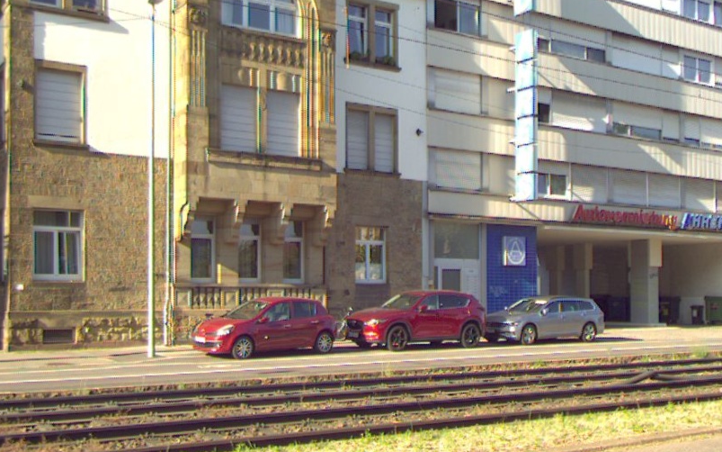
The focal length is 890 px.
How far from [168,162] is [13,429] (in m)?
18.3

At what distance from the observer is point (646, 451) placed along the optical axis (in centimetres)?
747

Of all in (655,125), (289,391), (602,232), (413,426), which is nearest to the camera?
(413,426)

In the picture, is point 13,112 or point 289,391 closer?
point 289,391

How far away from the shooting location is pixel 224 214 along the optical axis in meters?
26.7

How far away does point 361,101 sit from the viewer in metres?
30.4

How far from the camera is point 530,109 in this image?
1614 inches

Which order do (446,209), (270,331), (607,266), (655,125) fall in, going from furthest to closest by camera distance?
(607,266) → (655,125) → (446,209) → (270,331)

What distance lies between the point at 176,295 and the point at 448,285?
26.6 ft

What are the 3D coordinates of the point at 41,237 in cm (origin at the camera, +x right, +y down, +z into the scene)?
(-897, 32, 2465)

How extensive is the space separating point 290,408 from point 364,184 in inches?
796

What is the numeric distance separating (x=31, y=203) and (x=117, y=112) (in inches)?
139

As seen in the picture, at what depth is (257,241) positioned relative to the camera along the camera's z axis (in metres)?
27.8

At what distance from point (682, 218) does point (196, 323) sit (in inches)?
1012

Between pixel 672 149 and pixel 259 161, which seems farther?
pixel 672 149

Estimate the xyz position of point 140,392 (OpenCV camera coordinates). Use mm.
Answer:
(-3168, 2283, 12520)

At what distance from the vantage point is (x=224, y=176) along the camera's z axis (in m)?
26.2

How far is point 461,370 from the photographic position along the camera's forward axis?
15832 millimetres

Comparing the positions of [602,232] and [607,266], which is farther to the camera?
[607,266]

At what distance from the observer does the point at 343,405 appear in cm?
1081

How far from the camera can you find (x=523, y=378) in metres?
14.7

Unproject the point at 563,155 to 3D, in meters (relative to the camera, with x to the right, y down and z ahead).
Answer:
(8.10, -2.72, 36.08)

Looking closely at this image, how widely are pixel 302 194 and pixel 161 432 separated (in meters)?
18.9
